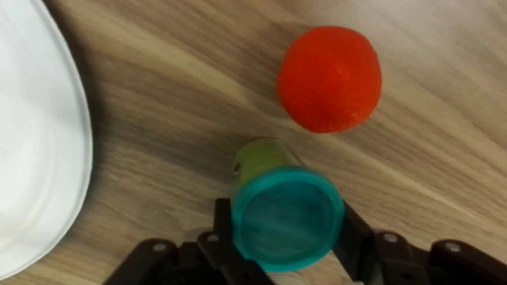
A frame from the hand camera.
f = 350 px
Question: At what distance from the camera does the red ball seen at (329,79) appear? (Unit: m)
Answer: Around 0.128 m.

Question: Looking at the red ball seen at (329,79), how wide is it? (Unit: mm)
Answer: 41 mm wide.

